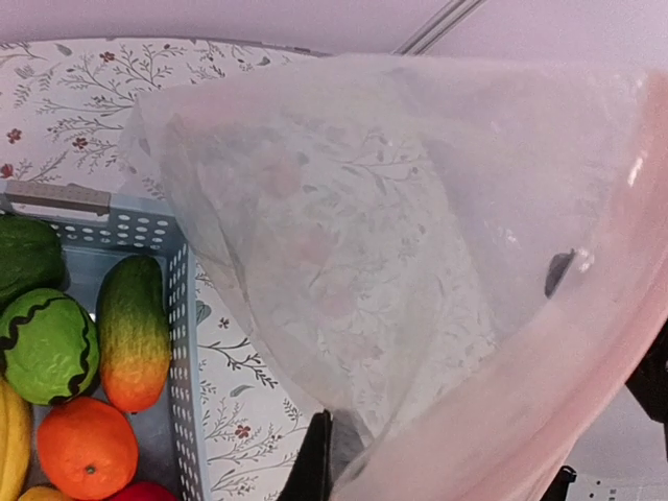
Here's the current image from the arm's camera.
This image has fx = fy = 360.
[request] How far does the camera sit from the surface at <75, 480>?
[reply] approx. 14.9 cm
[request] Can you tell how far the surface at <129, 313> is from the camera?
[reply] approx. 22.1 cm
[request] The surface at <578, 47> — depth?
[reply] approx. 39.8 cm
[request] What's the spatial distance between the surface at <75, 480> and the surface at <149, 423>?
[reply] approx. 9.5 cm
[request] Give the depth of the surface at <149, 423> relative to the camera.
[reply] approx. 24.4 cm
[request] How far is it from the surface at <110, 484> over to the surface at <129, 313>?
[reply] approx. 12.2 cm
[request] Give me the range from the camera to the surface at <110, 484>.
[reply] approx. 16.4 cm
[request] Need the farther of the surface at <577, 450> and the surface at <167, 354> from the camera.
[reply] the surface at <577, 450>
